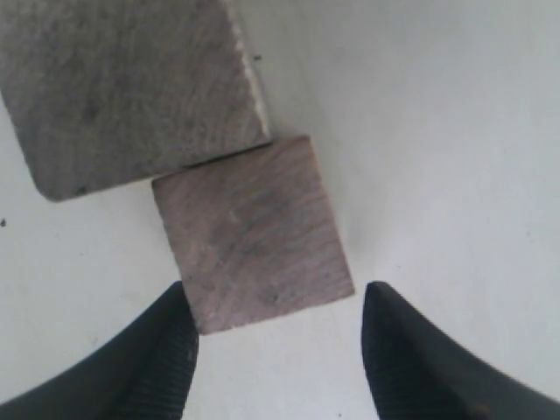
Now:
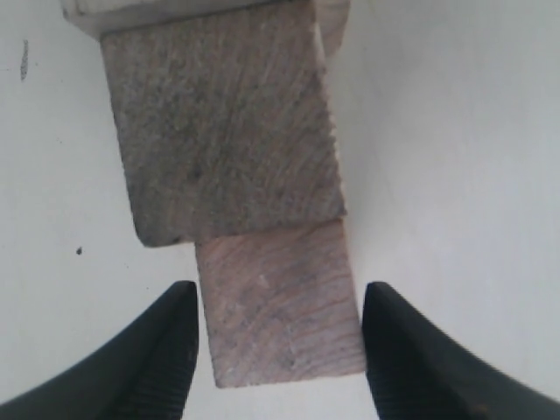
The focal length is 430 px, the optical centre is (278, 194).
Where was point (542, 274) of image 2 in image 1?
[487, 194]
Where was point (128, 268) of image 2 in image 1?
[60, 236]
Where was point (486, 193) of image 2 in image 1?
[426, 117]
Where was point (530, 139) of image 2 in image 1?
[466, 54]
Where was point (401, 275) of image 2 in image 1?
[346, 212]
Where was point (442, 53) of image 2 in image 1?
out of view
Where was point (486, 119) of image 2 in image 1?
[419, 37]
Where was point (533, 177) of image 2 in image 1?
[472, 94]
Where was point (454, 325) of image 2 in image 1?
[404, 256]
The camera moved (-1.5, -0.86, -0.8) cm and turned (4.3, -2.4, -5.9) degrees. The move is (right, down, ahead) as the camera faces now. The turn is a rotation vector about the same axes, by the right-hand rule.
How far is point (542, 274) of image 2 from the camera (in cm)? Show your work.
Match in image 1: (487, 194)
Lens distortion: small
Corrected for the turn = (487, 194) rotated by (-4.3, 2.4, 5.9) degrees = (508, 250)
Shift in x = 508 − 542 = -34 px
Pixels from centre = 508 − 278 = 230 px
Depth = (focal length × move right − pixels from centre × move ahead) / shift = (430 × (-1.5) − 230 × (-0.8)) / (-34) = (-645 − (-184)) / (-34) = -461 / (-34) = 13.6 cm
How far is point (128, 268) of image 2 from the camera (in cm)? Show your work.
Match in image 1: (60, 236)
Lens distortion: small
Corrected for the turn = (60, 236) rotated by (-4.3, 2.4, 5.9) degrees = (76, 246)
Shift in x = 76 − 128 = -52 px
Pixels from centre = 76 − 278 = -202 px
Depth = (focal length × move right − pixels from centre × move ahead) / shift = (430 × (-1.5) − (-202) × (-0.8)) / (-52) = (-645 − 161.6) / (-52) = -806.6 / (-52) = 15.5 cm
